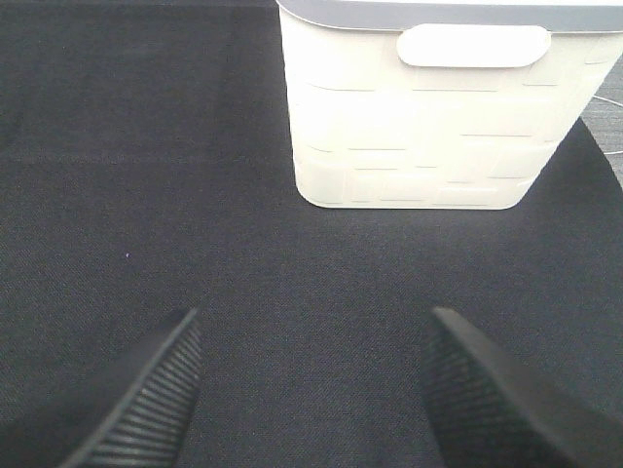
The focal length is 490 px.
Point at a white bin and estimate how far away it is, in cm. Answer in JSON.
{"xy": [437, 107], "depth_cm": 34.7}
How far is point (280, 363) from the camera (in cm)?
35.9
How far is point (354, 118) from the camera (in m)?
0.36
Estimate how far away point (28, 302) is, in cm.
38.6
